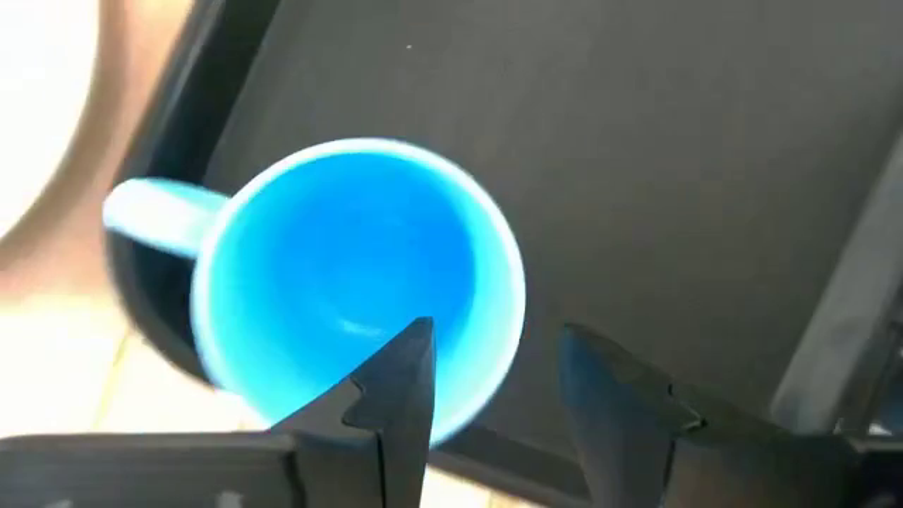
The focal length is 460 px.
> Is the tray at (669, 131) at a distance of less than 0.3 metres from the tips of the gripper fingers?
Yes.
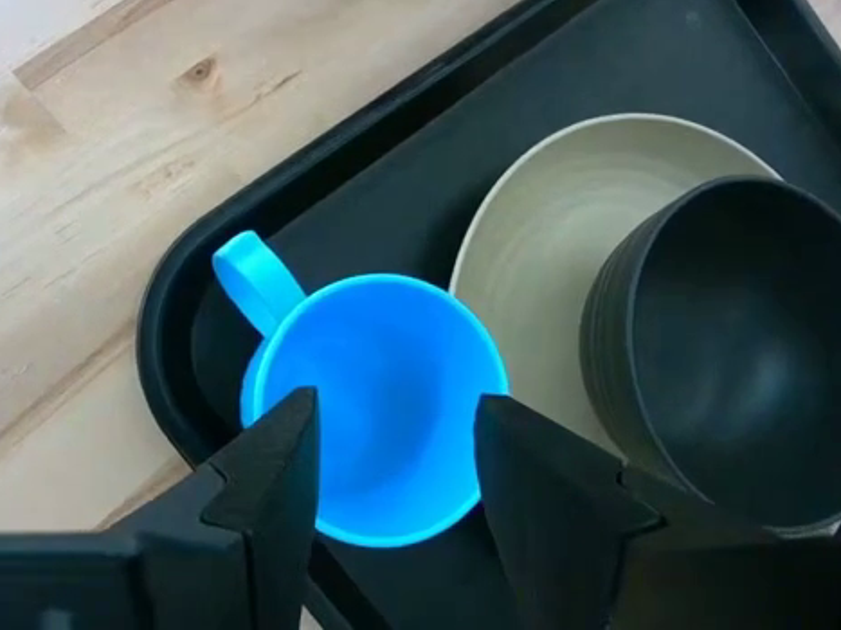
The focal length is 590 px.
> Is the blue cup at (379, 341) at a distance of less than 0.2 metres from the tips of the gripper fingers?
Yes.
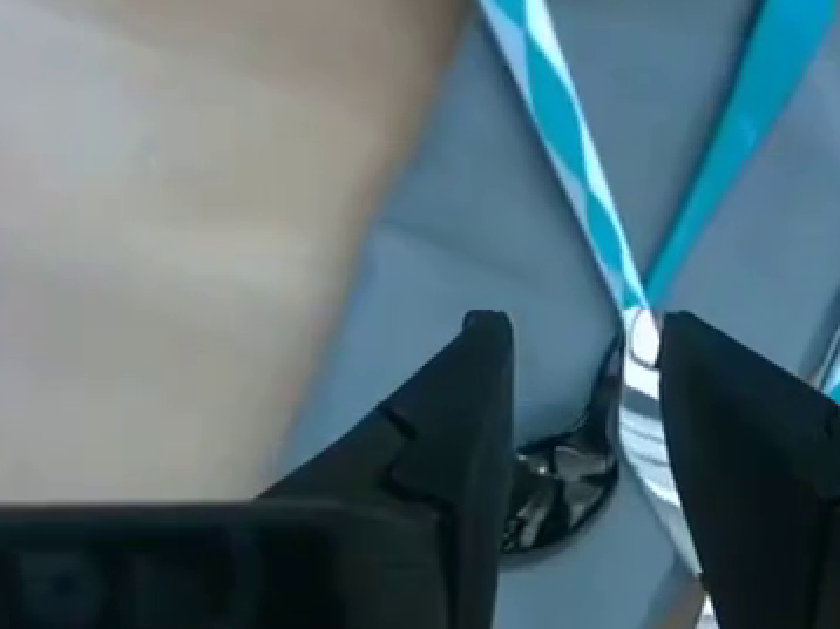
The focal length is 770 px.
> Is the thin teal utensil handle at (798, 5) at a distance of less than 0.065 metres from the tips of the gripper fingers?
No.
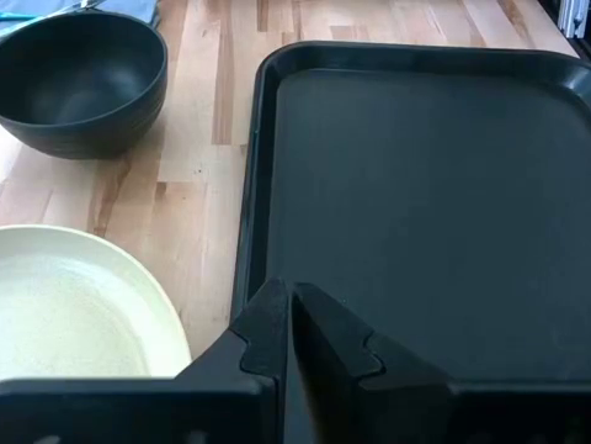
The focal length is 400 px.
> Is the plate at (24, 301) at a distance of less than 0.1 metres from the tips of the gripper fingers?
No.
